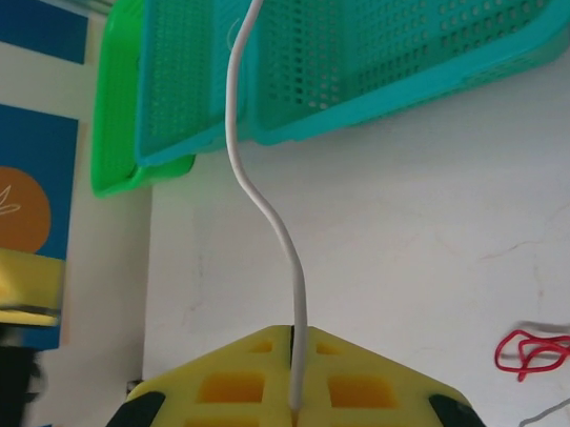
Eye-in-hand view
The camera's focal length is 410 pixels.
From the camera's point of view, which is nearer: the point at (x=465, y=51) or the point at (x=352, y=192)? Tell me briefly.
The point at (x=465, y=51) is in front.
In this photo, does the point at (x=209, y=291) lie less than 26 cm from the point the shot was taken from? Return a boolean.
false
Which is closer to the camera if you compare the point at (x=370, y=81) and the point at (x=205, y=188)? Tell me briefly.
The closer one is the point at (x=370, y=81).
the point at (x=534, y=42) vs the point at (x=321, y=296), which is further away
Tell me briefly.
The point at (x=321, y=296) lies farther out.
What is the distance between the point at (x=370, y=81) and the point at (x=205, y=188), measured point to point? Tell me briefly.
The distance is about 32.6 cm.
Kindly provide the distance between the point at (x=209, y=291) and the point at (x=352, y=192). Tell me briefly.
29.3 cm
